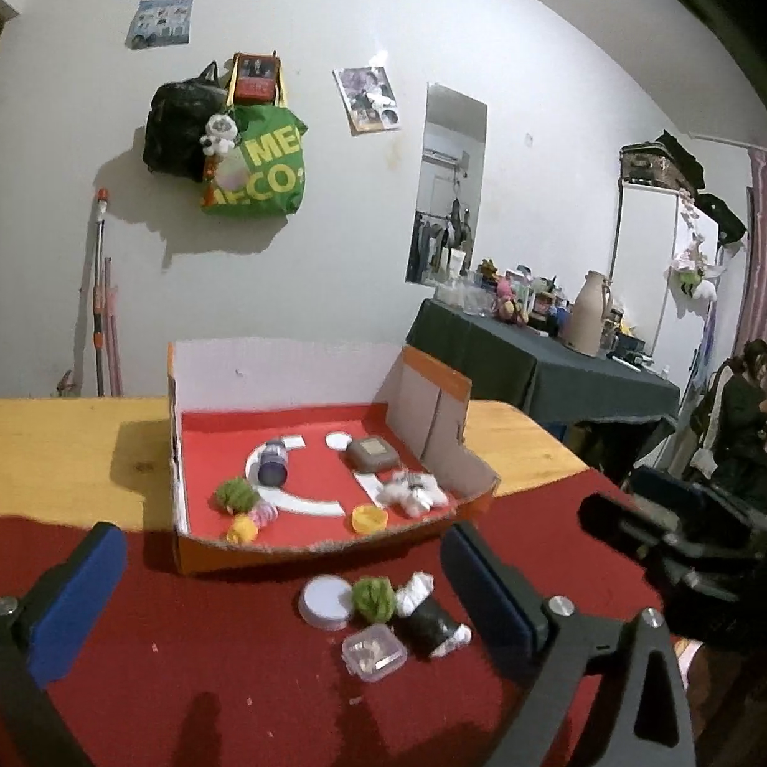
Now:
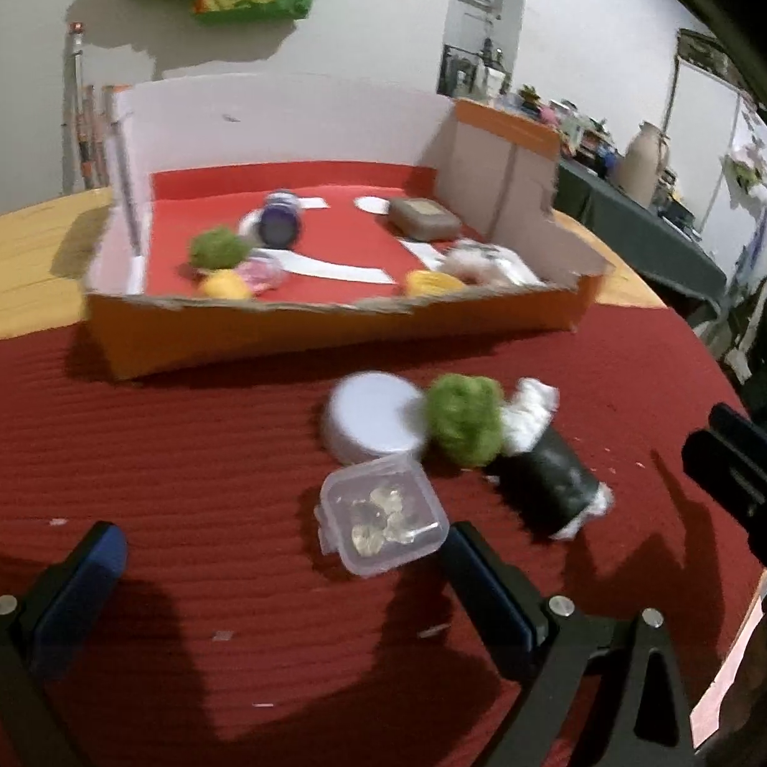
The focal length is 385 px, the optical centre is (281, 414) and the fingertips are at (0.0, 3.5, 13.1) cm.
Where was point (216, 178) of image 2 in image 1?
[228, 419]
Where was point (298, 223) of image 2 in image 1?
[285, 470]
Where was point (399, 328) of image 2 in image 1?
[343, 552]
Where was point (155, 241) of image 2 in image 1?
[188, 471]
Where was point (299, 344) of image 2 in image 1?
[286, 563]
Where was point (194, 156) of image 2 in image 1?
[213, 401]
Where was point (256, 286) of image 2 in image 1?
[260, 523]
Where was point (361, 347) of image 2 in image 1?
[322, 559]
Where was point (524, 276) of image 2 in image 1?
[434, 499]
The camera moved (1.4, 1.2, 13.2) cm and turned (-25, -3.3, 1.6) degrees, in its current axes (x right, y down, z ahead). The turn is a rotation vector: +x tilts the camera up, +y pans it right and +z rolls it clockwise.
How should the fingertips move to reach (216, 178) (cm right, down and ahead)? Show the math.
Match in image 1: (228, 419)
Lens distortion: too large to triangulate
Depth by eye ≈ 25.8 cm
Right of the camera ≈ -5.1 cm
Down from the camera ≈ -18.6 cm
Offset = (right, down, depth) − fingertips = (-5.1, -18.6, 25.8) − (0.0, 3.5, 13.1) = (-5.1, -22.1, 12.7) cm
Would closing now pinch that exact spot? no
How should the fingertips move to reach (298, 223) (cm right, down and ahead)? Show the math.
Match in image 1: (285, 470)
Lens distortion: too large to triangulate
Depth by eye ≈ 20.4 cm
Right of the camera ≈ 1.0 cm
Down from the camera ≈ -11.2 cm
Offset = (right, down, depth) − fingertips = (1.0, -11.2, 20.4) − (0.0, 3.5, 13.1) = (1.0, -14.7, 7.3) cm
Would closing now pinch that exact spot? no
